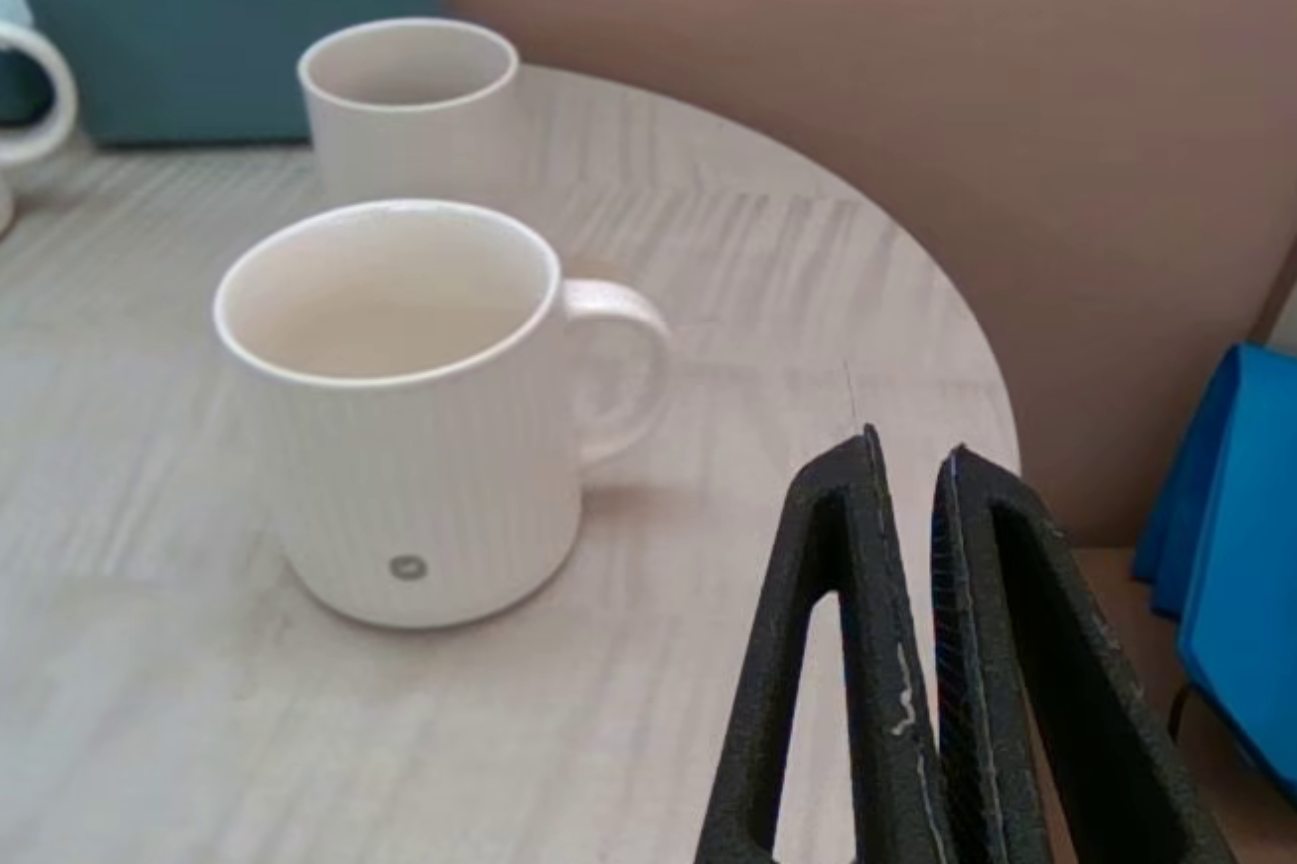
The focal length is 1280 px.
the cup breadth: 4.8 inches
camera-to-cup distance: 12.9 inches
